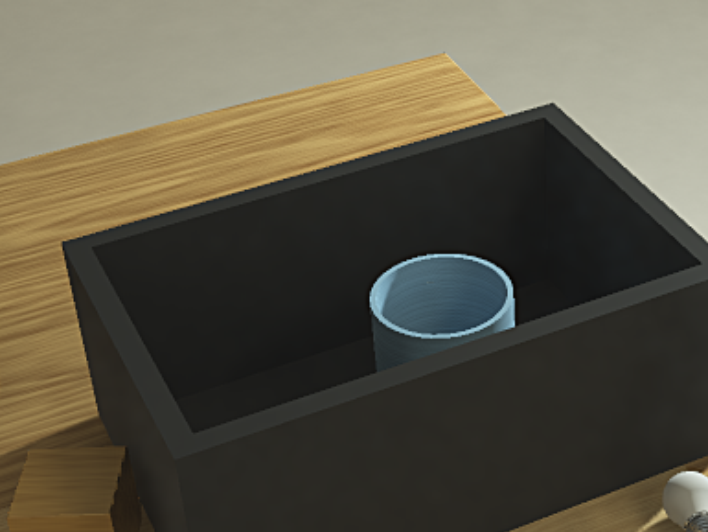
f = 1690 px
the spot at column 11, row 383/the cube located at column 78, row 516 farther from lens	spot at column 11, row 383
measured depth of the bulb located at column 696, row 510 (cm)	85.1
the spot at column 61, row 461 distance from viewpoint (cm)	88.5
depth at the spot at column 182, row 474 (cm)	77.8
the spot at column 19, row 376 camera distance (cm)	103.2
